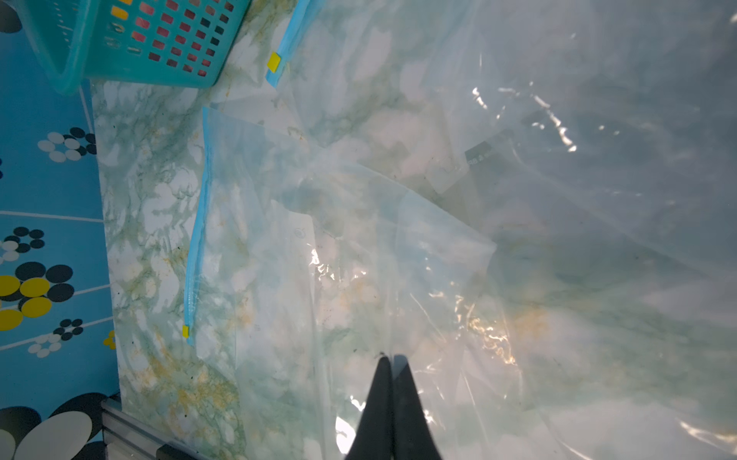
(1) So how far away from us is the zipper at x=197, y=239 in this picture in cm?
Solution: 30.1 centimetres
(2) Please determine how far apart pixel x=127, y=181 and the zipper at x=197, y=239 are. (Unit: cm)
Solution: 18.4 centimetres
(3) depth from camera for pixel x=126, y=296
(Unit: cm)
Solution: 38.8 centimetres
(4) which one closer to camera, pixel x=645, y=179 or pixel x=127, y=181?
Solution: Pixel x=645, y=179
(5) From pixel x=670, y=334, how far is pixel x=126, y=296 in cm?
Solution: 59.4 centimetres
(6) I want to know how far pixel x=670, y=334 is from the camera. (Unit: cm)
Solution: 12.8 centimetres
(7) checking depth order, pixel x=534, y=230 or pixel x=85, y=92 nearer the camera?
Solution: Pixel x=534, y=230
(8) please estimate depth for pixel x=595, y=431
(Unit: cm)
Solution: 14.2 centimetres
